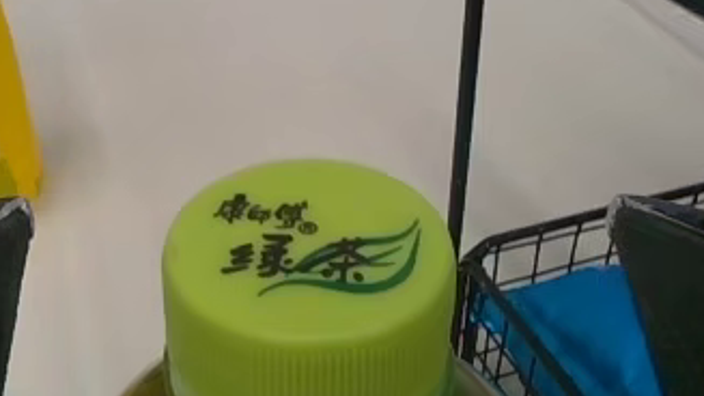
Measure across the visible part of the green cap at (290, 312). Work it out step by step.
Actual span ≈ 2.6 cm
Endpoints: (166, 312), (451, 312)
Span in pixels = 451 - 166 = 285 px
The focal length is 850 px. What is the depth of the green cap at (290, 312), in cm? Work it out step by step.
Distance = focal length × actual span / span in pixels = 850 × 2.6 / 285 = 7.8 cm
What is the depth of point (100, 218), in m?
0.326
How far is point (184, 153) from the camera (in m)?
0.355
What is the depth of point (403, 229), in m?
0.081
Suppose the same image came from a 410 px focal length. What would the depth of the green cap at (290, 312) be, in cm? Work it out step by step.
Distance = focal length × actual span / span in pixels = 410 × 2.6 / 285 = 3.7 cm
